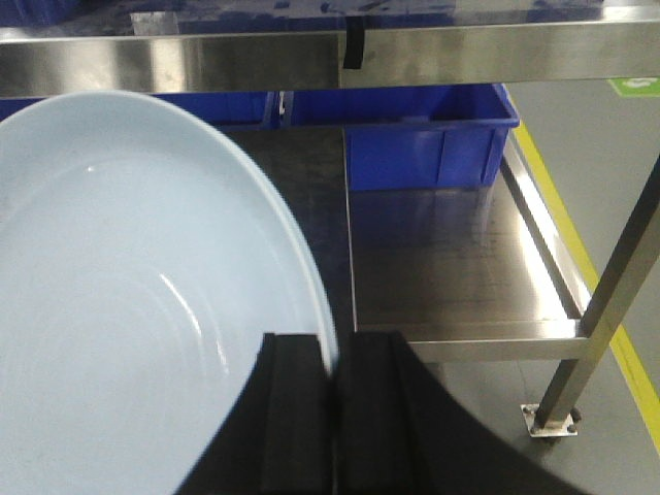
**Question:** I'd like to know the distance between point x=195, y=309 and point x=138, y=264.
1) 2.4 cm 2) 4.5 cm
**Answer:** 1)

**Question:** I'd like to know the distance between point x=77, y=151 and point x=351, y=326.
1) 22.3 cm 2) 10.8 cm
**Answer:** 1)

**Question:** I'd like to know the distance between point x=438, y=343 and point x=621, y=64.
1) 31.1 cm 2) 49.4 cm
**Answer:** 2)

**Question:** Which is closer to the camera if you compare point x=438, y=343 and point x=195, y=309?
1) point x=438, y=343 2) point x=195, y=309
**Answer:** 2)

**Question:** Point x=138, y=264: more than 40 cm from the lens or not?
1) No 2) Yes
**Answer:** 1)

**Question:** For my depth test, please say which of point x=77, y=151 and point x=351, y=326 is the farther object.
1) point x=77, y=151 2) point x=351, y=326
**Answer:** 2)

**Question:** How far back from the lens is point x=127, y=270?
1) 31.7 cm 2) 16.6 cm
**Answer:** 2)

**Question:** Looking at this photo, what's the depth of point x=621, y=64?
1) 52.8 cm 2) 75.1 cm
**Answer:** 1)

